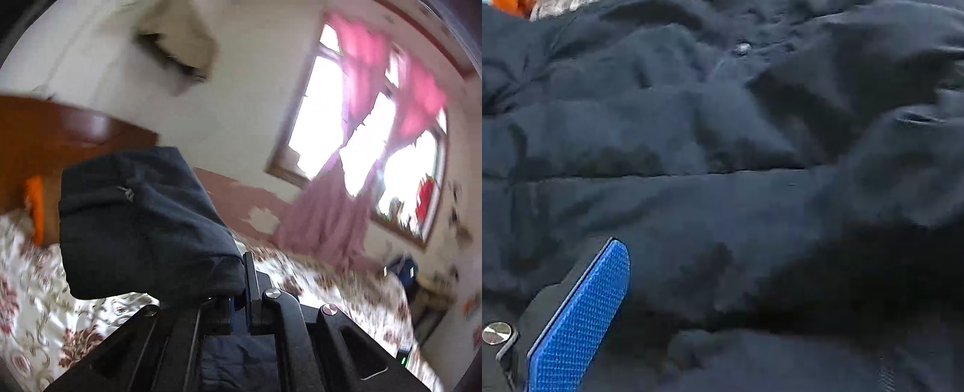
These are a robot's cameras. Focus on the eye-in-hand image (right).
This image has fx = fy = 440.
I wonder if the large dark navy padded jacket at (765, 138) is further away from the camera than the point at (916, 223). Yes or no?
Yes.
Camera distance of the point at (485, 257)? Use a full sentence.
The photo places the point at (485, 257) at a depth of 0.263 m.
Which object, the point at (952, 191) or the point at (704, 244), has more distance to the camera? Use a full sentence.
When the point at (952, 191) and the point at (704, 244) are compared by camera distance, the farther is the point at (704, 244).
